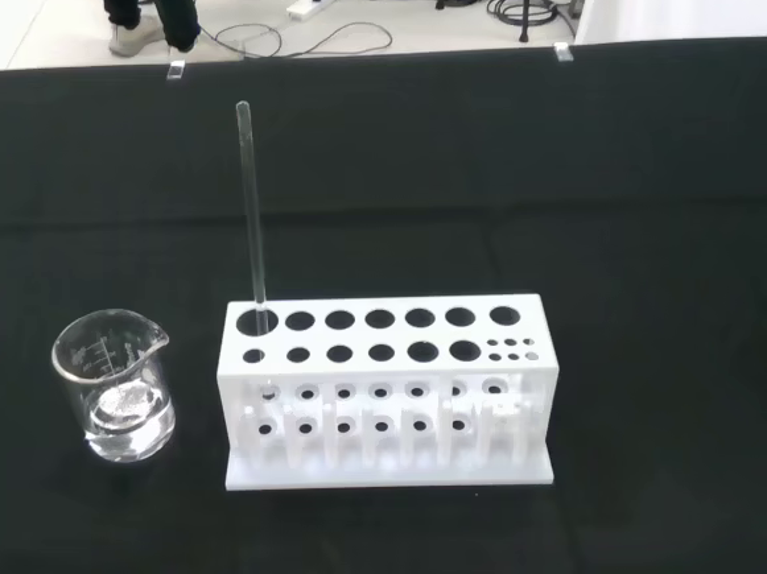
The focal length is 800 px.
Suppose two grippers wait at opposite side edges of the image. Which one, left or right, has the longer reach to the rod at 243,108?
Answer:
right
Printing this photo line by line beginning at the top, would the pouring lip at 161,342 start printing later than the rod at 243,108?
Answer:
yes
If the robot grabbed at the view's centre and missed the pouring lip at 161,342, on which side of the pouring lip at 161,342 did that attempt land, right or left?
Answer:
right
